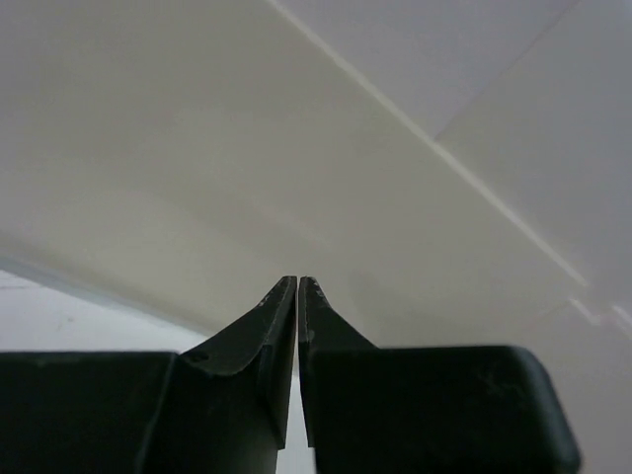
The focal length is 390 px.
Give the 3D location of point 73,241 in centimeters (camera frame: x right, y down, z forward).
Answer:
(-37.3, -0.2, 60.5)

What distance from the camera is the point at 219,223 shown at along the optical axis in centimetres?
60.8

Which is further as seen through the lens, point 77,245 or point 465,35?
point 77,245

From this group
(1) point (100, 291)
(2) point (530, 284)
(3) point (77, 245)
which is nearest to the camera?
(3) point (77, 245)

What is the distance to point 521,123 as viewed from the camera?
549 millimetres

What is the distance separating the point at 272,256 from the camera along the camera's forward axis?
2.167ft

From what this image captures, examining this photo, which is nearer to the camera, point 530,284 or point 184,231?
point 184,231

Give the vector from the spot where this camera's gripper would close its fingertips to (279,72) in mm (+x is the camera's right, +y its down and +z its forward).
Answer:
(-31, -228, 327)

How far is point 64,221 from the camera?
581 mm

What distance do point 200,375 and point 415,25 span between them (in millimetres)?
519

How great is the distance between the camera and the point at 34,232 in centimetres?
58.8

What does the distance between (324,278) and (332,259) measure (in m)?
0.049

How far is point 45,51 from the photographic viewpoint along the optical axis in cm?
43.9

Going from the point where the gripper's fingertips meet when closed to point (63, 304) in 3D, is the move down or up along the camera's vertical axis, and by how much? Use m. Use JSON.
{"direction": "down", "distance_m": 0.081}

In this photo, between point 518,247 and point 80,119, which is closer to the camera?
point 80,119

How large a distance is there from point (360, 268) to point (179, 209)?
327 millimetres

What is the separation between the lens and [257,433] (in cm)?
6.7

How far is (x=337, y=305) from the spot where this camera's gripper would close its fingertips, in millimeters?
620

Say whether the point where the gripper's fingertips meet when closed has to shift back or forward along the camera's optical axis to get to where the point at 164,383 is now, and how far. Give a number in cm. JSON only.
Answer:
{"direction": "back", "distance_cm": 11.6}

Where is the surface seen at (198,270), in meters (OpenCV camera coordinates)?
(-0.190, 0.048, 0.665)

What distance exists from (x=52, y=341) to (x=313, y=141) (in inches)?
18.63

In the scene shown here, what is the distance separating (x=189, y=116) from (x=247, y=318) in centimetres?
46.1

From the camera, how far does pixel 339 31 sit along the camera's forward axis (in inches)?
17.94

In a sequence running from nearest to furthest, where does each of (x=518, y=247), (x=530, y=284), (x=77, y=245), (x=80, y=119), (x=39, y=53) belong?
(x=39, y=53), (x=80, y=119), (x=77, y=245), (x=518, y=247), (x=530, y=284)

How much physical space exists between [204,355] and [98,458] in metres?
0.048

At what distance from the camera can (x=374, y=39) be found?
46.5 cm

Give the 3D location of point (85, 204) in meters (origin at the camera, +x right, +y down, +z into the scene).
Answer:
(-0.331, -0.056, 0.566)
